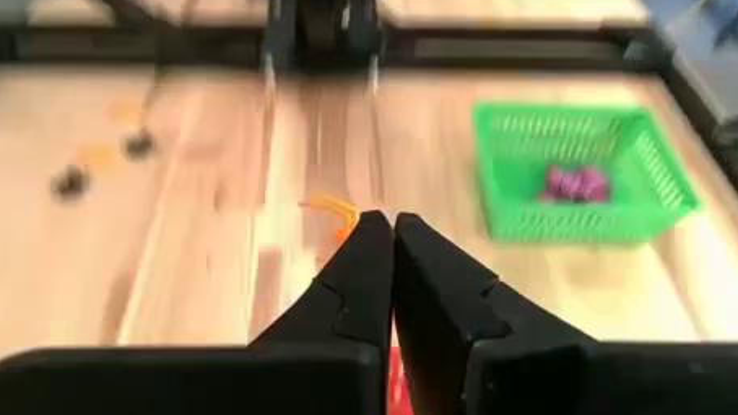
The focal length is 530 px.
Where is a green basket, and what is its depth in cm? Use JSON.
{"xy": [533, 137], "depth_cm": 46.1}
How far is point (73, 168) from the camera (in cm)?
45.7
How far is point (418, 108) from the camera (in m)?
0.525
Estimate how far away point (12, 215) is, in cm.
41.9
